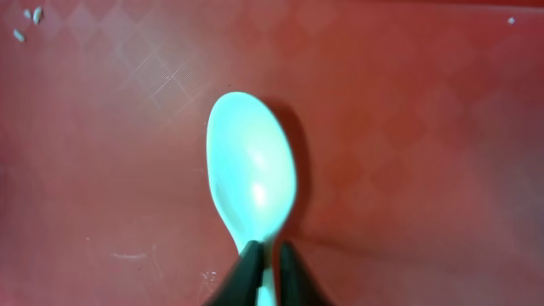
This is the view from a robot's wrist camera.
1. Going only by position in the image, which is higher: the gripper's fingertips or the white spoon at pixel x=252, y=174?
In the image, the white spoon at pixel x=252, y=174 appears higher than the gripper's fingertips.
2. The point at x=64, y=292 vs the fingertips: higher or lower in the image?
The point at x=64, y=292 is lower in the image.
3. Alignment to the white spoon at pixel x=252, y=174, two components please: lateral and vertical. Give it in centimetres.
Approximately 0.6 centimeters left and 2.5 centimeters up.
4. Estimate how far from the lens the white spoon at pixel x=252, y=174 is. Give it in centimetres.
9.4 centimeters from the camera.
